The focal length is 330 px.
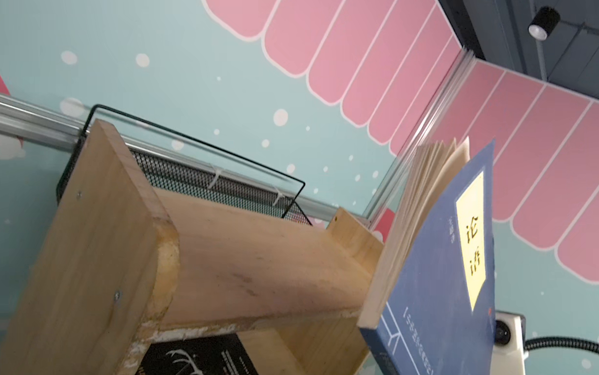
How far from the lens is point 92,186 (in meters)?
0.317

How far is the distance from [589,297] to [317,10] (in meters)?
0.718

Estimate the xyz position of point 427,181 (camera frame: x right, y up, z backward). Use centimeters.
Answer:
(6.5, 0.3, -15.6)

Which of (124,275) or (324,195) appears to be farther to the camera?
(324,195)

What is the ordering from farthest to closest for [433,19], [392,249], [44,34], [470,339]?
1. [433,19]
2. [44,34]
3. [470,339]
4. [392,249]

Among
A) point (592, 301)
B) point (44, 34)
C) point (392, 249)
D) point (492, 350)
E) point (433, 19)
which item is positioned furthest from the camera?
point (433, 19)

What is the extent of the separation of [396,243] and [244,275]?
0.230m

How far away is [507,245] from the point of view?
2.162ft

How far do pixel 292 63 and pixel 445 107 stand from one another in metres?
0.463

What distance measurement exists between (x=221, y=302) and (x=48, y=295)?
0.164 metres

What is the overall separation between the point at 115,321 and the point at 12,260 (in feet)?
1.259

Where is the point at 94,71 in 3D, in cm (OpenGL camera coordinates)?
(-24.7, 13.1, -47.6)

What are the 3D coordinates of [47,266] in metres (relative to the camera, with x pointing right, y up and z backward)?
(-0.230, -0.072, -0.350)

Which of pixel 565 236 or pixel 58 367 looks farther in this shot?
pixel 565 236

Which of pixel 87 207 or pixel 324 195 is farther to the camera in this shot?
pixel 324 195

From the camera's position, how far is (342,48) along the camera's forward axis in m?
0.654

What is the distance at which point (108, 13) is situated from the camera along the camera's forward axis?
0.460 m

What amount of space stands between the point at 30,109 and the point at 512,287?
83.5cm

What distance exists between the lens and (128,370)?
231 millimetres

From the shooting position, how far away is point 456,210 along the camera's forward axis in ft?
0.552

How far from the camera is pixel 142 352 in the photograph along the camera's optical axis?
23.0cm

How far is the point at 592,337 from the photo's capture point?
0.515 metres

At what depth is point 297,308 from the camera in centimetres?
33.0
